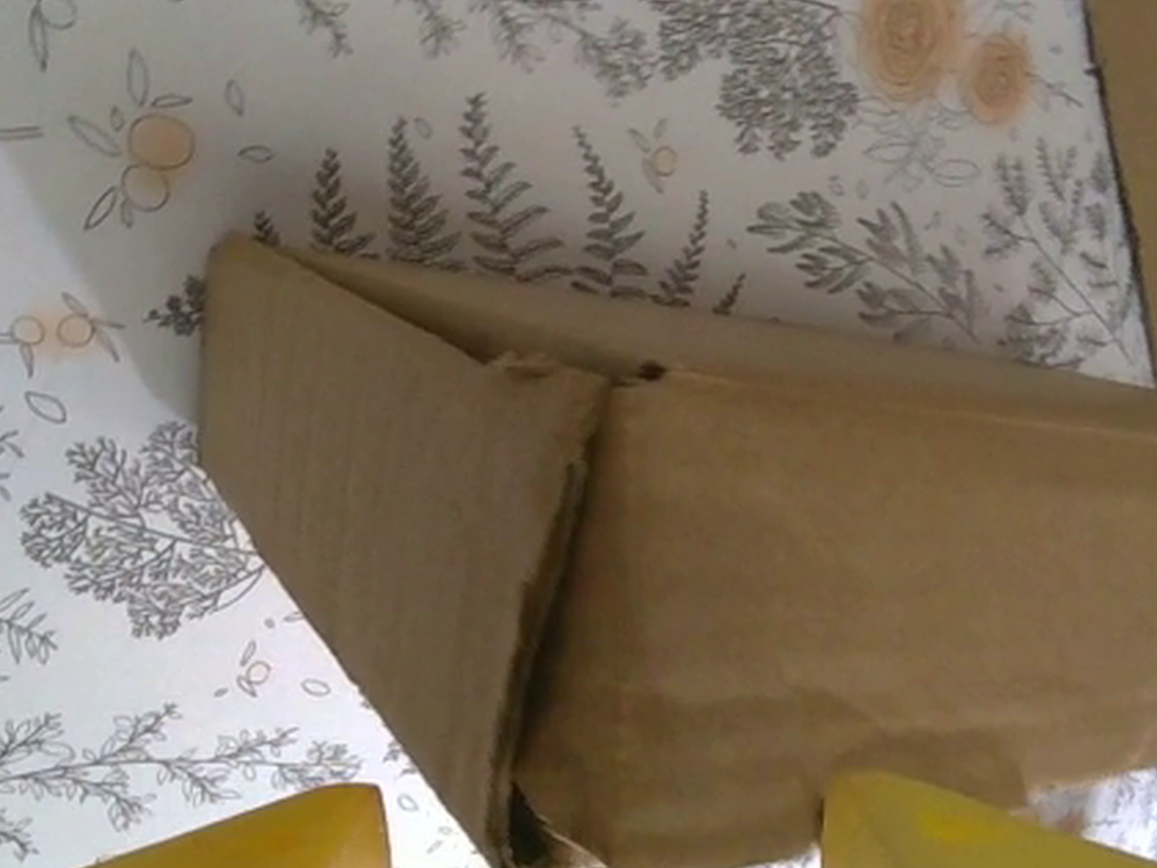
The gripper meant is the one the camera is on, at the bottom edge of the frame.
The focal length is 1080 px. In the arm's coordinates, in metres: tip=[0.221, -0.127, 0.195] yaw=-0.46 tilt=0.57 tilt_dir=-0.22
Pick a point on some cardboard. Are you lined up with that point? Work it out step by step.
Cardboard: at (654, 571)
Spot straight below the gripper: (497, 715)
Gap right in the image ≈ 0.013 m
Gap up in the image ≈ 0.016 m
Image right, in the arm's axes = (cos(yaw), sin(yaw)) = (cos(-0.46), sin(-0.46)) = (0.896, -0.444)
Image up, in the arm's axes = (-sin(yaw), cos(yaw)) = (0.444, 0.896)
Move = gap right × image right + gap up × image up = 0.013 × (0.896, -0.444) + 0.016 × (0.444, 0.896) = (0.019, 0.009) m
Goal = tip + move = (0.221, -0.127) + (0.019, 0.009) = (0.240, -0.118) m
Distance to move = √(0.019² + 0.009²) = 0.021 m
Lined up (within 0.02 m)? 0.021 ≥ 0.02, so no
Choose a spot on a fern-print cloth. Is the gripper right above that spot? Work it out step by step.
Fern-print cloth: at (728, 42)
Spot straight below the gripper: (497, 715)
Gap right in the image ≈ 0.148 m
Gap up in the image ≈ 0.070 m
Image right, in the arm's axes = (cos(yaw), sin(yaw)) = (cos(-0.46), sin(-0.46)) = (0.896, -0.444)
Image up, in the arm's axes = (-sin(yaw), cos(yaw)) = (0.444, 0.896)
Move = gap right × image right + gap up × image up = 0.148 × (0.896, -0.444) + 0.070 × (0.444, 0.896) = (0.164, -0.003) m
Goal = tip + move = (0.221, -0.127) + (0.164, -0.003) = (0.385, -0.130) m
Distance to move = √(0.164² + (-0.003)²) = 0.164 m
Lined up (within 0.02 m)? 0.164 ≥ 0.02, so no
